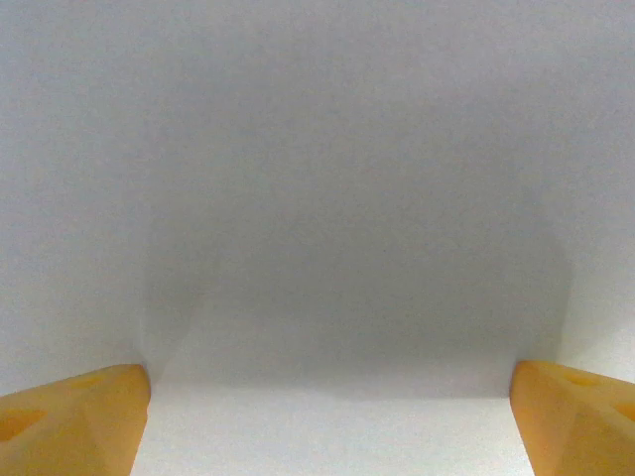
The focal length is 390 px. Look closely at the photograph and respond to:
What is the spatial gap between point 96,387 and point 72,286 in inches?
0.94

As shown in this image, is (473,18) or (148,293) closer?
(473,18)

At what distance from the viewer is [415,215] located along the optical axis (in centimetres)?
7.9

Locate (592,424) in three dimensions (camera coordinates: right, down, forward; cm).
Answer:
(4.6, 3.2, 6.6)

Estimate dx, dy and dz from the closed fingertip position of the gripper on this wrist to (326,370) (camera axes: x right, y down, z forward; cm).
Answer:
(0.0, -0.3, 0.0)

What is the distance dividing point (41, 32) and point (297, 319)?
2.87 inches

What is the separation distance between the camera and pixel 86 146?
7.5 centimetres

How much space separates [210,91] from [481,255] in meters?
0.063

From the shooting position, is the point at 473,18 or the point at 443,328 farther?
the point at 443,328

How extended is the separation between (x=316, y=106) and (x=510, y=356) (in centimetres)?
7.2

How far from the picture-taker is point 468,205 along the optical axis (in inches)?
3.06

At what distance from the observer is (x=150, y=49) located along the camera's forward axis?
0.068 metres

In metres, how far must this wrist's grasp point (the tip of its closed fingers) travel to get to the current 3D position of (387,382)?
0.015

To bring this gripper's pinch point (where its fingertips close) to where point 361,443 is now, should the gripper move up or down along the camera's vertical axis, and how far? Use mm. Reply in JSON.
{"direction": "down", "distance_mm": 19}

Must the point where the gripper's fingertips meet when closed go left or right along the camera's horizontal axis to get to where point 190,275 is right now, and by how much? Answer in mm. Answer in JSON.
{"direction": "left", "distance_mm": 30}

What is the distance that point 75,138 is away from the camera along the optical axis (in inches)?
2.93

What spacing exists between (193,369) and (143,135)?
0.055m

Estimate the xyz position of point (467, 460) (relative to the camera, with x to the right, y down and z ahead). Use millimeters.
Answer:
(39, 60, 104)

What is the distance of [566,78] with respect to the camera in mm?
69

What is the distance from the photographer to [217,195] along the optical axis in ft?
0.256

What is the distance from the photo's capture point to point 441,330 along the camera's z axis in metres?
0.089

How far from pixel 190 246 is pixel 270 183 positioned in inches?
0.87

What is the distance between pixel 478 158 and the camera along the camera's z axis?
74 mm

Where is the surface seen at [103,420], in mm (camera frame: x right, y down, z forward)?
(-43, 36, 76)
